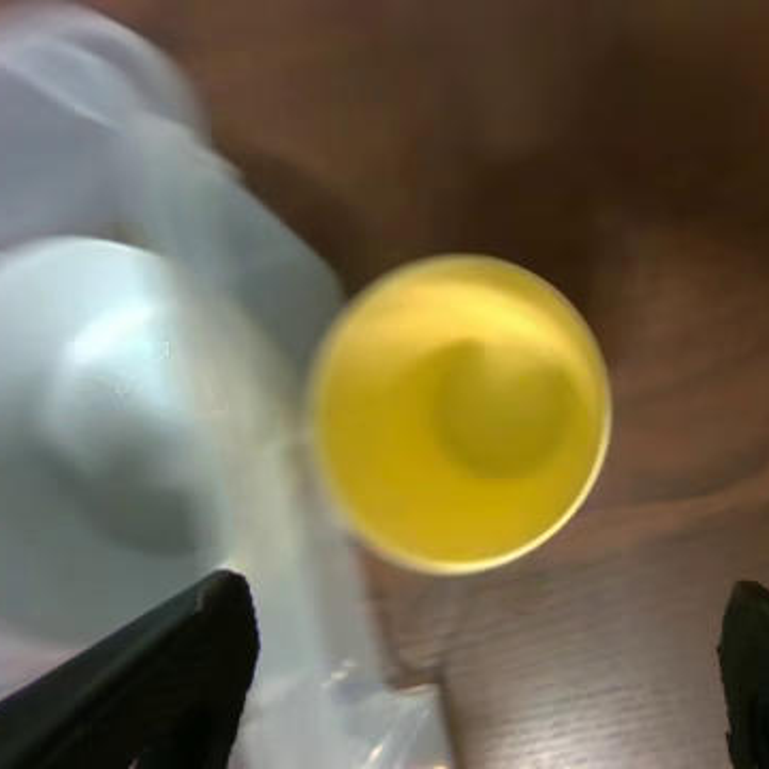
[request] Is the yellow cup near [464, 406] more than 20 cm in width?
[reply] no
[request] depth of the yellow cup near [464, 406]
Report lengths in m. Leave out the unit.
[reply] 0.246
